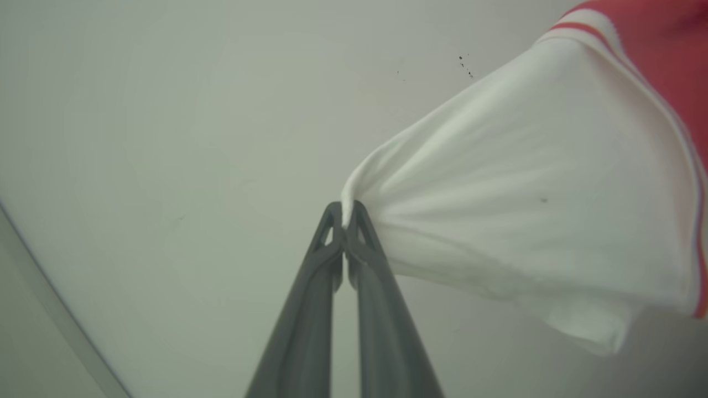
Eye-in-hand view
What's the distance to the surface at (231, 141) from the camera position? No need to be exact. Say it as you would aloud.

Forty-three centimetres.

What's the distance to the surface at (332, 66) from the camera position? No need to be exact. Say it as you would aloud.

Forty-one centimetres.

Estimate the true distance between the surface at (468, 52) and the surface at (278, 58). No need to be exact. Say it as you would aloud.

Twenty-nine centimetres.

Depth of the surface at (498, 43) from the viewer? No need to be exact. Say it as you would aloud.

Thirty-eight centimetres.

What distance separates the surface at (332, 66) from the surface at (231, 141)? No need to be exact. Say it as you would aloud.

Twenty centimetres.

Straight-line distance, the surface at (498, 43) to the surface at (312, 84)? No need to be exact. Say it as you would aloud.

Twenty-eight centimetres.

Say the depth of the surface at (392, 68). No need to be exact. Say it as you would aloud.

Forty-one centimetres.

